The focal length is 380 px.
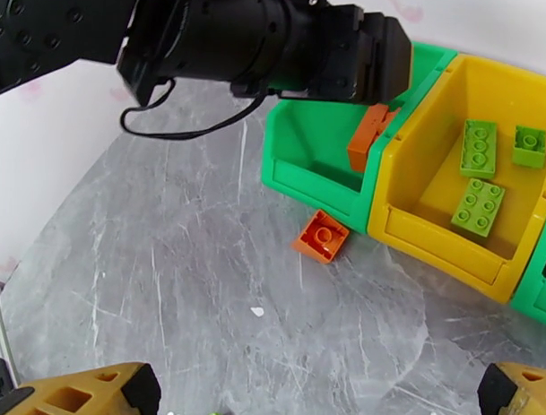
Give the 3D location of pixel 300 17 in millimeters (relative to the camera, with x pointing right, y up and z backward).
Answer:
(13, 107, -192)

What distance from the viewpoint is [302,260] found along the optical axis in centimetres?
32.6

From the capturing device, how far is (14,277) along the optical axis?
51.5cm

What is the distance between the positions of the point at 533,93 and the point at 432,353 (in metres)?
0.23

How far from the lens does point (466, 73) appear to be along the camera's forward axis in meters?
0.29

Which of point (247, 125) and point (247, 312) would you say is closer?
point (247, 312)

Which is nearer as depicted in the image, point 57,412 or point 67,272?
point 57,412

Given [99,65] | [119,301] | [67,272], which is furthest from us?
[99,65]

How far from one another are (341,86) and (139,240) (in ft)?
1.03

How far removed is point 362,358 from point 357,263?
80 millimetres

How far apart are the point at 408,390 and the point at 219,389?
15.3cm

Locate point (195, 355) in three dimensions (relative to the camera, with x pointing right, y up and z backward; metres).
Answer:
(-0.072, -0.131, -0.313)

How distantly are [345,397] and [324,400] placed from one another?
0.054 ft

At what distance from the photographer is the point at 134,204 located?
0.47 m

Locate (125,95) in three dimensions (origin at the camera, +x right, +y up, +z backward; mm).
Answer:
(-291, 213, -662)

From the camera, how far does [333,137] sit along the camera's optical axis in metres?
0.39

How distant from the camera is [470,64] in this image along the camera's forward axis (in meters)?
0.28

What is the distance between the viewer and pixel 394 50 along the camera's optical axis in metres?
0.22

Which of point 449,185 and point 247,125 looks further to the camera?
point 247,125

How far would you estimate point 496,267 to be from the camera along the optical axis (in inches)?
8.25

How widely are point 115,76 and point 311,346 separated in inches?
23.55

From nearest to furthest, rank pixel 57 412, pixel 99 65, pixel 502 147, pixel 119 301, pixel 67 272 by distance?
pixel 57 412, pixel 502 147, pixel 119 301, pixel 67 272, pixel 99 65

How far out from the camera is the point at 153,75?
0.508 ft
